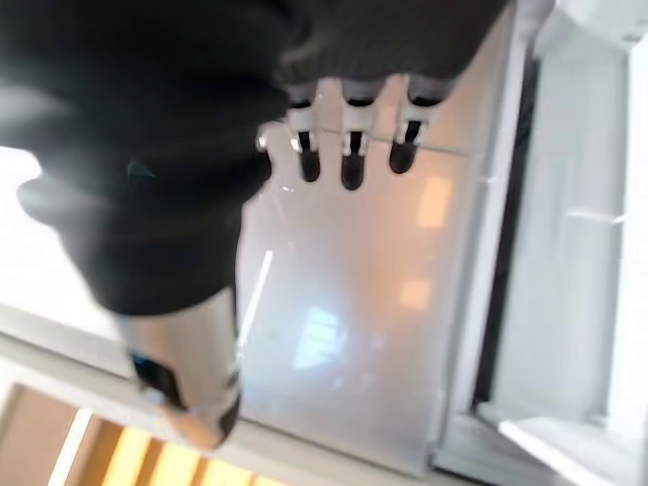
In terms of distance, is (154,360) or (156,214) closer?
(156,214)

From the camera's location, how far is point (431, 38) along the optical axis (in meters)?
0.066

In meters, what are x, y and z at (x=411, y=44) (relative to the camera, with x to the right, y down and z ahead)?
(0.021, -0.045, 0.067)

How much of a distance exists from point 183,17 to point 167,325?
2.29 inches

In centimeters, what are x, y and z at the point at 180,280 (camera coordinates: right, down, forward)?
(-2.7, 0.5, 6.8)

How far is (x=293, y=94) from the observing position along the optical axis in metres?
0.130

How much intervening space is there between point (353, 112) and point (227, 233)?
116 mm

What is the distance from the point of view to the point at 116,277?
6.4 cm

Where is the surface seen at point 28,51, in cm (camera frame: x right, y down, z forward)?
(-3.7, -2.8, 4.2)

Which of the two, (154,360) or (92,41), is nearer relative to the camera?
(92,41)

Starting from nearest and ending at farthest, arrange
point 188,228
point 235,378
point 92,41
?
1. point 92,41
2. point 188,228
3. point 235,378

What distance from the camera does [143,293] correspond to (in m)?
0.067

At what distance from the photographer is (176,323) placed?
7.3 centimetres

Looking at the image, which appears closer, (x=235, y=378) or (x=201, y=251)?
(x=201, y=251)

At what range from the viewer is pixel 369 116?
6.21 inches

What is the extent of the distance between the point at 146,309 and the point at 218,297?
0.050 ft

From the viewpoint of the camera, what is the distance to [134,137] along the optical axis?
5.0 centimetres

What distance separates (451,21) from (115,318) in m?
0.093

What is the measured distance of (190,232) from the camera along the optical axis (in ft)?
0.205

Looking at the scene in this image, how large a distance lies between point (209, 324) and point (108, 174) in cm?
3.9

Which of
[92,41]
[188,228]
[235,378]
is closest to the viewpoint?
[92,41]

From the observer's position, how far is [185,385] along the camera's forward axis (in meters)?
0.086
